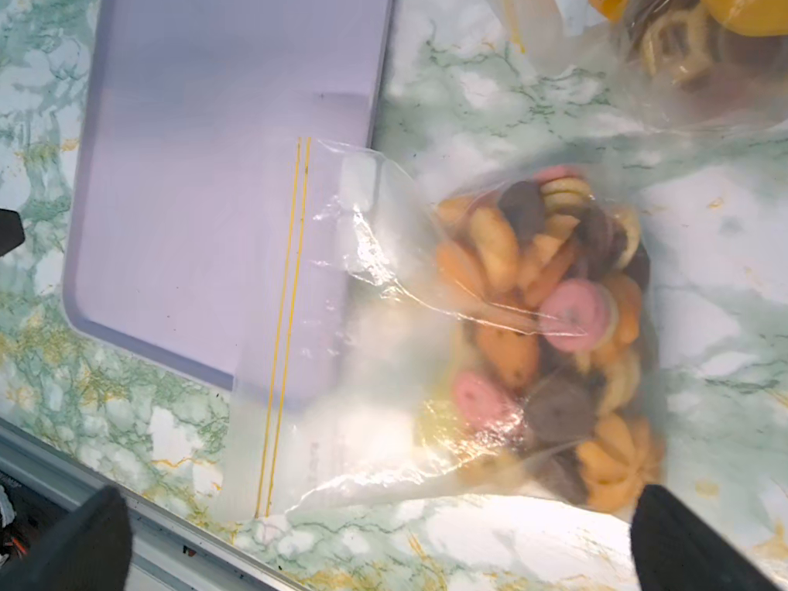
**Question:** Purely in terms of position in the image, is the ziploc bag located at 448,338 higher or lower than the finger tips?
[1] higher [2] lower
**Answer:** 1

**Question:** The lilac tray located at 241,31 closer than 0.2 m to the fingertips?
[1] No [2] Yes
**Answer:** 1

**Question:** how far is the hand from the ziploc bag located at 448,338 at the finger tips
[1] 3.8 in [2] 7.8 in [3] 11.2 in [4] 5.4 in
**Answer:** 2

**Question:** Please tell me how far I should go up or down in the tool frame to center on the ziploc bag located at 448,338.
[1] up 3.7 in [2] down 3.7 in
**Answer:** 2

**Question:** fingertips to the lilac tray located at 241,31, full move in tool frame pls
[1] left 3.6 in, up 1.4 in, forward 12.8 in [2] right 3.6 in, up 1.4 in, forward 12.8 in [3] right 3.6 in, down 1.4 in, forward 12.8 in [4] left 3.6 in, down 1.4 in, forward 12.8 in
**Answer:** 1

